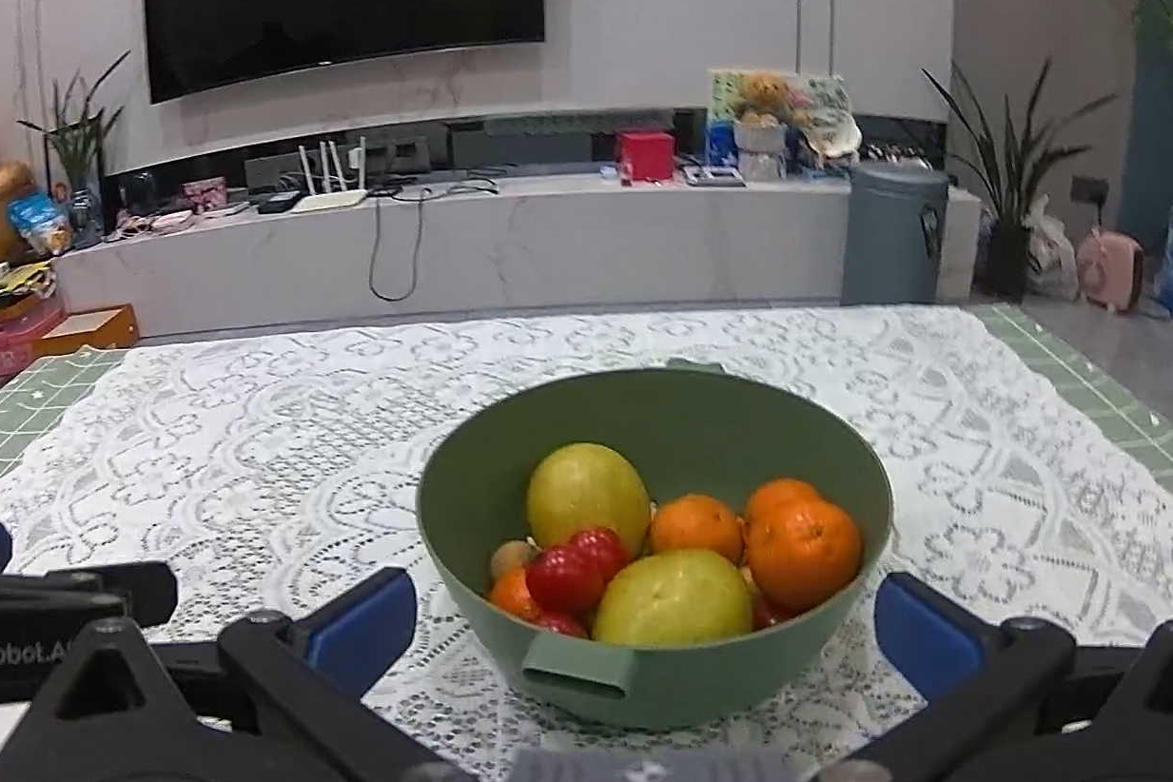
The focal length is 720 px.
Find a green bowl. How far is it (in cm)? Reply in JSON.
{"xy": [697, 429], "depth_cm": 37.1}
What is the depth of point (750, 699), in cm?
24.3
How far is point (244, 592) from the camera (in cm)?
33.0
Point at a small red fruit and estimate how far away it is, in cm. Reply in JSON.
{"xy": [565, 579], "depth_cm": 26.2}
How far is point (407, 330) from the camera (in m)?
0.65
